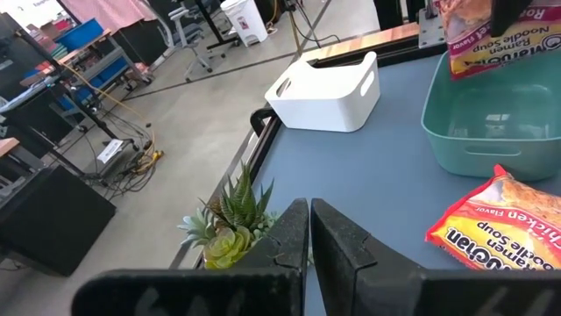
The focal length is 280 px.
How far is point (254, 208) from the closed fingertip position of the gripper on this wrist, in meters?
0.245

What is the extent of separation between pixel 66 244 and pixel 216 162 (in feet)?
3.892

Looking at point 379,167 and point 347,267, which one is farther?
point 379,167

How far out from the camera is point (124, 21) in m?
4.578

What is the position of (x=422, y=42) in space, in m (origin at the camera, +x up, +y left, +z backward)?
(0.237, -0.280, -0.565)

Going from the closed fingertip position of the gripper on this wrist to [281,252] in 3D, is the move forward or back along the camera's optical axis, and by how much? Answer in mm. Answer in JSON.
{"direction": "back", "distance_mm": 45}

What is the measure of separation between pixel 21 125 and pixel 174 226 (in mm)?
2075

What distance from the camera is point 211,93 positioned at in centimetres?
332.4

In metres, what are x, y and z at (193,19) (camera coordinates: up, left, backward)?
(2.183, 1.390, -4.373)

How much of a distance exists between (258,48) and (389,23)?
309.5cm

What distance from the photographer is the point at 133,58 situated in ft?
15.460

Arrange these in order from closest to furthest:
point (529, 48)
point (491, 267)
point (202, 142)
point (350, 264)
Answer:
point (350, 264), point (491, 267), point (529, 48), point (202, 142)

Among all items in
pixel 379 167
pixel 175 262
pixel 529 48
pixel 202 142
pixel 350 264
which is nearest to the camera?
pixel 350 264

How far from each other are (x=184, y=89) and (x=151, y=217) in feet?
7.296

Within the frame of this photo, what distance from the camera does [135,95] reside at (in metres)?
4.646

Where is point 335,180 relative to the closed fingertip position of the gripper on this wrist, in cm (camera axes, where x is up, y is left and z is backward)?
(-1.1, -7.1, -33.1)

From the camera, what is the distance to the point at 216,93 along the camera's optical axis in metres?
3.259

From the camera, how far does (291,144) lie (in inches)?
21.82

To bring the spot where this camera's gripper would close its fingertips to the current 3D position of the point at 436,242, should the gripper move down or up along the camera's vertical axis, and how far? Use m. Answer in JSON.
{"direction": "down", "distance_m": 0.066}

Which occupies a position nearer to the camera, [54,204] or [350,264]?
[350,264]

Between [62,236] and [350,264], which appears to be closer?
[350,264]

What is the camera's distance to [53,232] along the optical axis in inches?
75.52

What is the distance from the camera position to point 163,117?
3.419 metres

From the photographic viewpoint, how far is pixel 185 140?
273.6 cm

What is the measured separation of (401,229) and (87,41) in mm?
4959

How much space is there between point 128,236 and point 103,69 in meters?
3.356

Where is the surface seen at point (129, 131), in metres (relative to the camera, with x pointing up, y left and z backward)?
(0.357, 1.853, -3.406)
